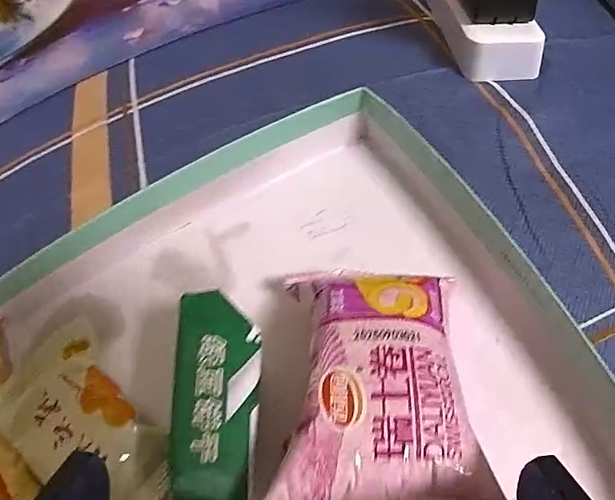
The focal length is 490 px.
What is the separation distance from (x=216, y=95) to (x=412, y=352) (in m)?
0.211

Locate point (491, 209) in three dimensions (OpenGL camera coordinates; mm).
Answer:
(84, 20, -214)

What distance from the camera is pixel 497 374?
0.173 metres

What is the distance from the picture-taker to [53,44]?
0.299 metres

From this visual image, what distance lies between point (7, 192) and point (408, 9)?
294 mm

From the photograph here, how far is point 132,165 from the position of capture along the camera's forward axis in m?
0.265

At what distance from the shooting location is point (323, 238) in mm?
217

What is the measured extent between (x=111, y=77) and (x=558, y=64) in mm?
299

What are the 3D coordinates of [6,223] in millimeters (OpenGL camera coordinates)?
(-185, 21, -263)

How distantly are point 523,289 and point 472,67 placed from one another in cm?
14.7

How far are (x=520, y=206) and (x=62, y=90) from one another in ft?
1.050

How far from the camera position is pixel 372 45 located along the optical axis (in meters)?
0.290

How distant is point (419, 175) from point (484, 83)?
0.310 ft

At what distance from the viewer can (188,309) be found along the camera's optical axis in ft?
0.514

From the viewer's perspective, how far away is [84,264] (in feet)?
0.715

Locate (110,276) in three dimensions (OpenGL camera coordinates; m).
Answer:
(-0.095, -0.011, -0.224)

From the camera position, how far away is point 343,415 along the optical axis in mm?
121

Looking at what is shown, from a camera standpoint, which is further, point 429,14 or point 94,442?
point 429,14

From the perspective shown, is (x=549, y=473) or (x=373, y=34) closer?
(x=549, y=473)

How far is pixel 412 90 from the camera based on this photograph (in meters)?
0.262

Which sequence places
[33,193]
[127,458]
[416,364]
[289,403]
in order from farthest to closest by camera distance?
[33,193]
[289,403]
[127,458]
[416,364]

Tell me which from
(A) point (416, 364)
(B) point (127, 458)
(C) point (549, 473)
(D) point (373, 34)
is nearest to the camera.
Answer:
(C) point (549, 473)

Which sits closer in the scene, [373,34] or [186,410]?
[186,410]
